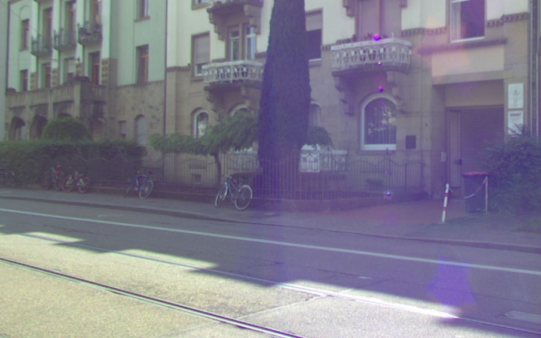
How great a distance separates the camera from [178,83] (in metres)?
31.0

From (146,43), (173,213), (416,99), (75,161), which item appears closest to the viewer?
(173,213)

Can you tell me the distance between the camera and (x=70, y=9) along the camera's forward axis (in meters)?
39.7

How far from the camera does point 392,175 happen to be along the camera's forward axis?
20.7 metres

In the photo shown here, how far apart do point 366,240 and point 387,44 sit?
9.99 m

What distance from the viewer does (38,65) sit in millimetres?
42090

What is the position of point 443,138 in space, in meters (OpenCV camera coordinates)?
(6.06, -1.03, 20.26)

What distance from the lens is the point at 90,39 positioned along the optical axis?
3587cm

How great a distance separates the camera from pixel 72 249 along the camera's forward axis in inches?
417

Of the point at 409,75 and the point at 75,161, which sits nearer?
the point at 409,75

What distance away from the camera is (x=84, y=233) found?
13.2 metres

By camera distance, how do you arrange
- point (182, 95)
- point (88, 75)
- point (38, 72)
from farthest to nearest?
point (38, 72) → point (88, 75) → point (182, 95)

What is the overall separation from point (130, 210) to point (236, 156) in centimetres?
582

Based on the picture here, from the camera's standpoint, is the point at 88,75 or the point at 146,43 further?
the point at 88,75

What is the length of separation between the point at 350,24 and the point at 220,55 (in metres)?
7.81

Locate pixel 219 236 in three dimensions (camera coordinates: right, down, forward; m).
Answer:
(-0.97, 1.31, 12.41)

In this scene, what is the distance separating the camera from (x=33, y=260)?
31.6 feet

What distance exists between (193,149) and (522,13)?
41.0 ft

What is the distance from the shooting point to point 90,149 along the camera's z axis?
29103 millimetres

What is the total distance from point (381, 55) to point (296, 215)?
803cm

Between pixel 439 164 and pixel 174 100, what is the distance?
609 inches

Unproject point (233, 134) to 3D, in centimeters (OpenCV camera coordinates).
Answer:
(-110, -108, 1929)

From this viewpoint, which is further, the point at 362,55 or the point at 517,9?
the point at 362,55
